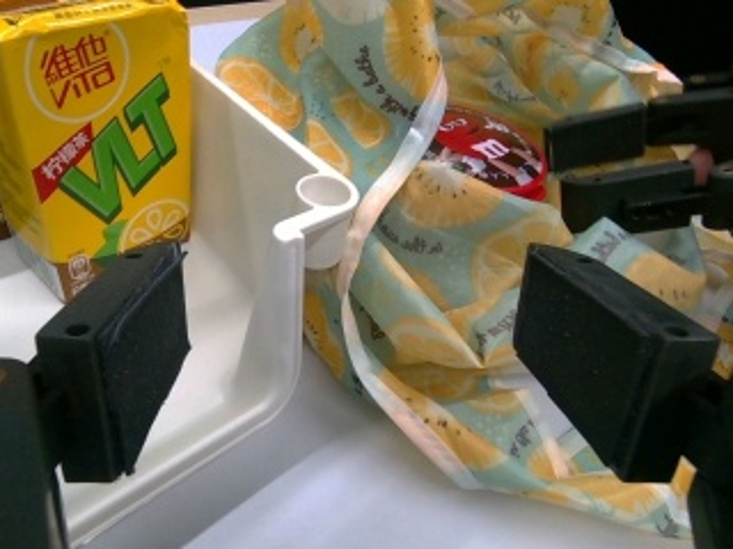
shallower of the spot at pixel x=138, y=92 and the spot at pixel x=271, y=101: the spot at pixel x=138, y=92
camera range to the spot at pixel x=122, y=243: 0.194 meters
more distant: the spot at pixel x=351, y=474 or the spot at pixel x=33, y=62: the spot at pixel x=351, y=474
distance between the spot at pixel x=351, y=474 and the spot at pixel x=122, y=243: 0.127 meters
